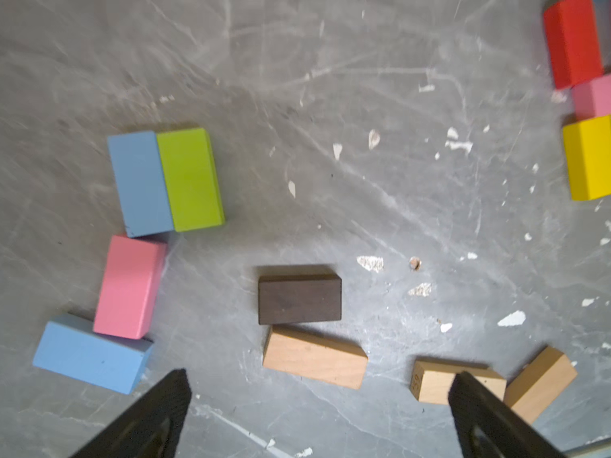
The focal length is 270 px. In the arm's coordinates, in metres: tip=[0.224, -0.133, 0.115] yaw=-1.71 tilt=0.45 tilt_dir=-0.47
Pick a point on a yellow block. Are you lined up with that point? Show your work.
Yellow block: pixel (590, 143)
Going straight down, the gripper lands at: (293, 302)
Offset right in the picture ≈ 0.242 m
Offset up in the picture ≈ 0.113 m
Picture right, in the arm's axes = (cos(yaw), sin(yaw)) = (cos(-1.71), sin(-1.71)) = (-0.139, -0.990)
Picture up, in the arm's axes = (-sin(yaw), cos(yaw)) = (0.990, -0.139)
Move = offset right · picture right + offset up · picture up = 0.242 · (-0.139, -0.990) + 0.113 · (0.990, -0.139) = (0.078, -0.255) m
New position = tip + move = (0.224, -0.133) + (0.078, -0.255) = (0.302, -0.388) m
Length of the move = √(0.078² + (-0.255)²) = 0.267 m
Lined up (within 0.02 m)? 0.267 ≥ 0.02, so no
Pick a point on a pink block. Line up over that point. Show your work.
Pink block: pixel (136, 258)
Going straight down, the gripper lands at: (293, 302)
Offset right in the picture ≈ -0.101 m
Offset up in the picture ≈ 0.031 m
Picture right, in the arm's axes = (cos(yaw), sin(yaw)) = (cos(-1.71), sin(-1.71)) = (-0.139, -0.990)
Picture up, in the arm's axes = (-sin(yaw), cos(yaw)) = (0.990, -0.139)
Move = offset right · picture right + offset up · picture up = -0.101 · (-0.139, -0.990) + 0.031 · (0.990, -0.139) = (0.045, 0.096) m
New position = tip + move = (0.224, -0.133) + (0.045, 0.096) = (0.269, -0.037) m
Length of the move = √(0.045² + 0.096²) = 0.106 m
Already lined up (within 0.02 m)? 0.106 ≥ 0.02, so no
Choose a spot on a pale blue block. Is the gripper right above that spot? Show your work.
Pale blue block: pixel (104, 360)
Going straight down, the gripper lands at: (293, 302)
Offset right in the picture ≈ -0.123 m
Offset up in the picture ≈ -0.030 m
Picture right, in the arm's axes = (cos(yaw), sin(yaw)) = (cos(-1.71), sin(-1.71)) = (-0.139, -0.990)
Picture up, in the arm's axes = (-sin(yaw), cos(yaw)) = (0.990, -0.139)
Move = offset right · picture right + offset up · picture up = -0.123 · (-0.139, -0.990) + (-0.030) · (0.990, -0.139) = (-0.013, 0.126) m
New position = tip + move = (0.224, -0.133) + (-0.013, 0.126) = (0.211, -0.007) m
Length of the move = √((-0.013)² + 0.126²) = 0.127 m
Lined up (within 0.02 m)? 0.127 ≥ 0.02, so no
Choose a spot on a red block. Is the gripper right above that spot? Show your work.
Red block: pixel (568, 17)
Going straight down, the gripper lands at: (293, 302)
Offset right in the picture ≈ 0.216 m
Offset up in the picture ≈ 0.203 m
Picture right, in the arm's axes = (cos(yaw), sin(yaw)) = (cos(-1.71), sin(-1.71)) = (-0.139, -0.990)
Picture up, in the arm's axes = (-sin(yaw), cos(yaw)) = (0.990, -0.139)
Move = offset right · picture right + offset up · picture up = 0.216 · (-0.139, -0.990) + 0.203 · (0.990, -0.139) = (0.171, -0.242) m
New position = tip + move = (0.224, -0.133) + (0.171, -0.242) = (0.395, -0.375) m
Length of the move = √(0.171² + (-0.242)²) = 0.296 m
Lined up (within 0.02 m)? 0.296 ≥ 0.02, so no
